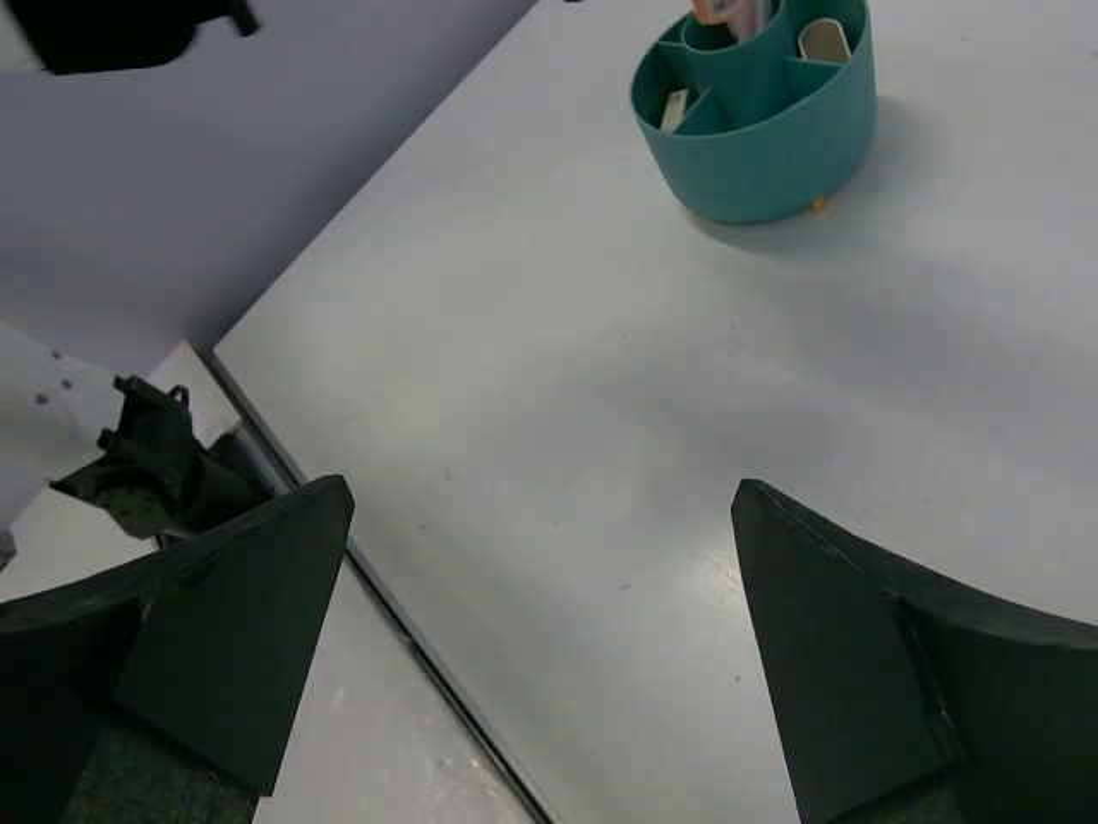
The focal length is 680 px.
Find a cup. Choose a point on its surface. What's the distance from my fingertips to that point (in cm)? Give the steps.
Where the fingertips would meet: pixel (537, 493), depth ~ 14.9 cm
Cup: pixel (764, 163), depth ~ 40.2 cm
Ahead = object depth - fingertip depth = 40.2 - 14.9 = 25.3 cm
Right of the fingertips ~ 12.6 cm
Down from the fingertips ~ -16.5 cm
Straight-line distance = sqrt(ahead**2 + right**2 + down**2) = sqrt(25.3**2 + 12.6**2 + (-16.5)**2) = 32.7 cm
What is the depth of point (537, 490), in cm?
44.2
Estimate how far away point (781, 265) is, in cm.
44.2
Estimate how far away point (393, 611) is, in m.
0.451
